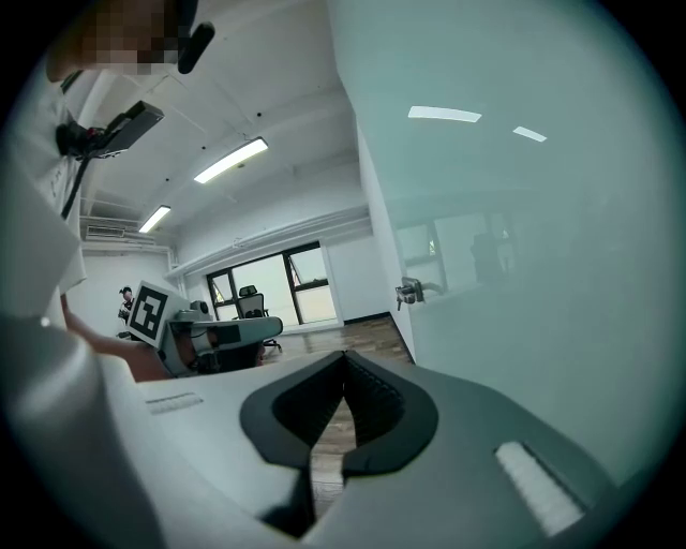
Q1. Which one is deeper in the image, the handle seen at x=409, y=292 or the spot at pixel x=358, y=307?
A1. spot at pixel x=358, y=307

Q2. what is the distance from camera to the spot at pixel x=232, y=307 minus the distance to the spot at pixel x=339, y=132
Answer in meters. Digits only.
A2. 1.46

Q3. Please give distance of the spot at pixel x=358, y=307 from the handle seen at x=409, y=292. Answer in meters. Digits only.
A3. 2.54

Q4. please estimate depth for the spot at pixel x=358, y=235
Answer in meters. Digits only.
A4. 2.89

Q5. Which has more distance from the camera: the spot at pixel x=224, y=202 or the spot at pixel x=354, y=212?
A5. spot at pixel x=224, y=202

